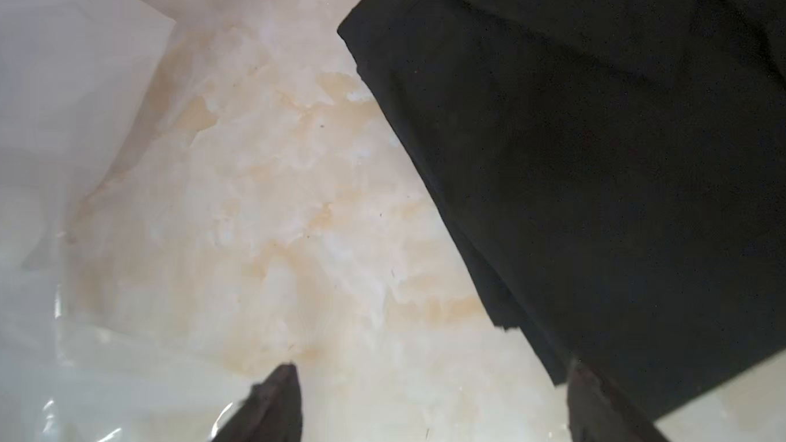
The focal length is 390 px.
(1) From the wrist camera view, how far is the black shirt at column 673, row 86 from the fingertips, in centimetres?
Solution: 13.7 centimetres.
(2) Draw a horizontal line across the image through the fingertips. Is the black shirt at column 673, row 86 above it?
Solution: Yes.
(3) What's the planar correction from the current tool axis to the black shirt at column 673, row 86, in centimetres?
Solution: Right: 9.4 centimetres and up: 4.9 centimetres.
